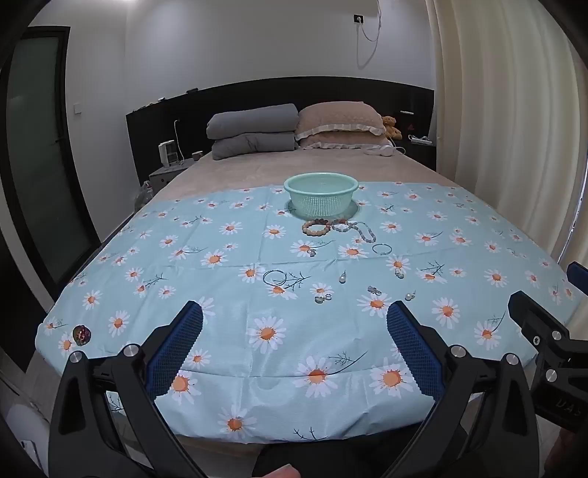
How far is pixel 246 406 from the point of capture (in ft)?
0.76

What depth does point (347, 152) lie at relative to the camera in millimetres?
1388

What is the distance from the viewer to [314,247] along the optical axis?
1.630 feet

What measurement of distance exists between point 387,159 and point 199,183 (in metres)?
1.05

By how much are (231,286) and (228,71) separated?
1.98 metres

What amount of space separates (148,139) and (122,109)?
492 millimetres

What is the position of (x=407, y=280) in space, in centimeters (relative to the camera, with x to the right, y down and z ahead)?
(21.8, 8.0, 39.3)

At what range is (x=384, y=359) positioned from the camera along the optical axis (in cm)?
27.1

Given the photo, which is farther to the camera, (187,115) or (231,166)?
(187,115)

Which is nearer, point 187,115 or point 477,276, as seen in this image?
point 477,276

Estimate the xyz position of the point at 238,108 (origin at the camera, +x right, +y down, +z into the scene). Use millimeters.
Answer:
(-472, -1115, 1681)

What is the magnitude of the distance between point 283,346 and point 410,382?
19.1 cm

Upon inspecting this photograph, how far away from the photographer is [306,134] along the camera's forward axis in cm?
149.2

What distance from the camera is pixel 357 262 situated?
0.45m

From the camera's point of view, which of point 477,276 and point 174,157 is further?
point 174,157

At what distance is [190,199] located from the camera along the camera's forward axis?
0.84m

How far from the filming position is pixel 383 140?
1450 mm

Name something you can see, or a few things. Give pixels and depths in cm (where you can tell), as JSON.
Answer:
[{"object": "dark brooch", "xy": [81, 335]}, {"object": "small heater", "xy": [167, 154], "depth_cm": 160.0}, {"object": "mint green basket", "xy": [321, 194], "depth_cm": 54.1}, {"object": "teddy bear", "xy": [391, 127], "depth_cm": 169.3}, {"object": "pale bead necklace", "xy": [359, 226]}, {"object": "daisy-print cloth", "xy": [257, 265], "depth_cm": 45.7}]
